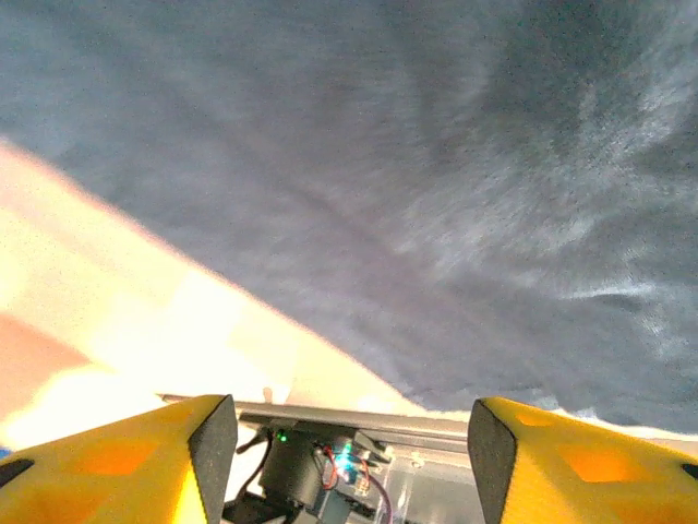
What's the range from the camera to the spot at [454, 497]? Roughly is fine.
0.45 meters
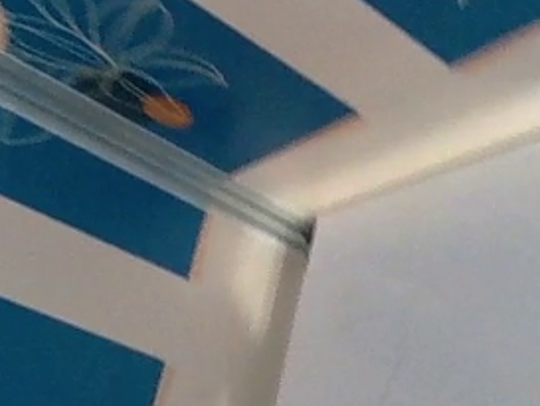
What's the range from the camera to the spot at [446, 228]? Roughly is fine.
0.83 meters
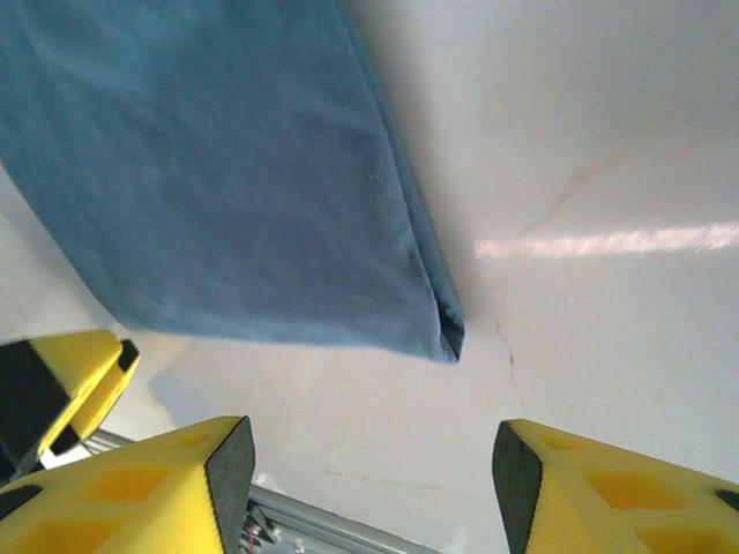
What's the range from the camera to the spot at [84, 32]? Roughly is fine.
0.15 meters
